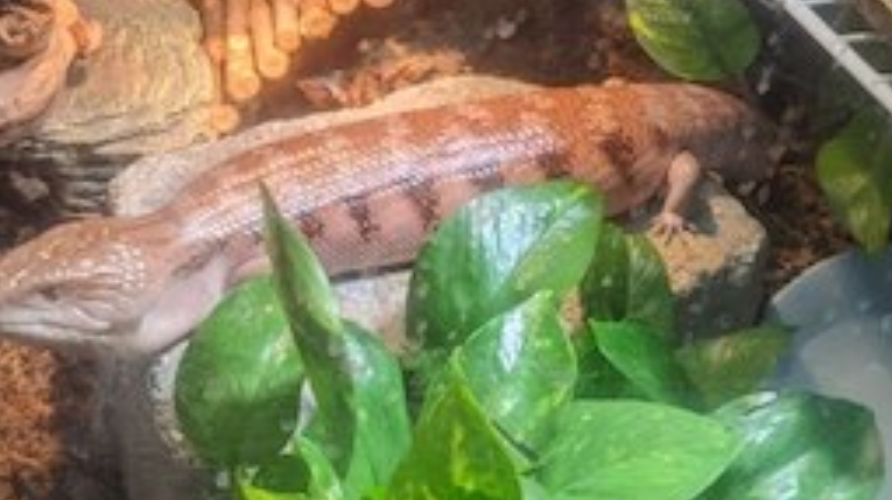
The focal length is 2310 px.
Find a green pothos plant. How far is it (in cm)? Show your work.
Location: (519, 442)
Opposite edges: (176, 393), (876, 484)
Span in the image = sqrt((876 - 176)**2 + (484 - 393)**2) = 706 px
Real span ~ 26.9 cm
Depth = focal length * real span / span in the image = 2310 * 26.9 / 706 = 88.0 cm
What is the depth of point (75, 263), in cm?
96.2
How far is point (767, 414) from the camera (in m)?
0.902
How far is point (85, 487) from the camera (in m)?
0.967
